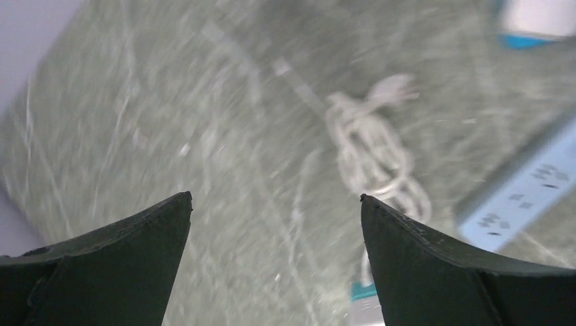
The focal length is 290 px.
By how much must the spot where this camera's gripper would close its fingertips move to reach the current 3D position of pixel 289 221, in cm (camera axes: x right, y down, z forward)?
(0.9, 5.9, 24.3)

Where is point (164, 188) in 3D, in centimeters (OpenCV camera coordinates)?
(-18.3, 3.5, 43.5)

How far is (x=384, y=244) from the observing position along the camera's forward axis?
0.370ft

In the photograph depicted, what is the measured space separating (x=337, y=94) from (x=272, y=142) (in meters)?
0.102

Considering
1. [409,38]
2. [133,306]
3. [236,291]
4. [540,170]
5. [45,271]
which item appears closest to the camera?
[45,271]

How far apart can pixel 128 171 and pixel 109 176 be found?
0.125 ft

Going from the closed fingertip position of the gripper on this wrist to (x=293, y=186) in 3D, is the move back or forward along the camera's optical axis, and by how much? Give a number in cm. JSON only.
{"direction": "forward", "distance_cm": 23.7}

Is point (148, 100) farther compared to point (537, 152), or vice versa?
point (148, 100)

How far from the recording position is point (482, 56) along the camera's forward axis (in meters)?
0.317

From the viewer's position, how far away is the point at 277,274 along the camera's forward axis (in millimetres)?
406

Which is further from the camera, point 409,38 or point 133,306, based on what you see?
point 409,38

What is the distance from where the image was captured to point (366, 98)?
0.351m

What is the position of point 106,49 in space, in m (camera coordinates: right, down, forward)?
(-0.269, -0.171, 0.433)

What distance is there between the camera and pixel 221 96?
39.7 centimetres

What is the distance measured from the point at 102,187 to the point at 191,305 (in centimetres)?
23.2

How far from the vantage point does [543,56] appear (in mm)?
304

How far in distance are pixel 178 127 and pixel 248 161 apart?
0.115 metres

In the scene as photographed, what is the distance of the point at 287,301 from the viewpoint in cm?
40.7

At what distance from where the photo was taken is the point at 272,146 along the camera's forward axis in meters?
0.387

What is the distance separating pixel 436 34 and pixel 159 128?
37.8 cm

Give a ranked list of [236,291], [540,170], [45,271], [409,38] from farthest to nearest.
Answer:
[236,291] > [409,38] > [540,170] > [45,271]

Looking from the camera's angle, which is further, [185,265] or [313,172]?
[185,265]

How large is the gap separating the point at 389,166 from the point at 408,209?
0.065 meters

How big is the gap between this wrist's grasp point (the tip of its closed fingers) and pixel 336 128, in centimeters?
23.3

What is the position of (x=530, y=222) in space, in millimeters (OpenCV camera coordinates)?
(272, 64, 323)

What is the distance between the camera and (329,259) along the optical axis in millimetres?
385

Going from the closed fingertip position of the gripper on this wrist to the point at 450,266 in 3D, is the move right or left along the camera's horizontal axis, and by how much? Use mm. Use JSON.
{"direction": "right", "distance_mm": 44}
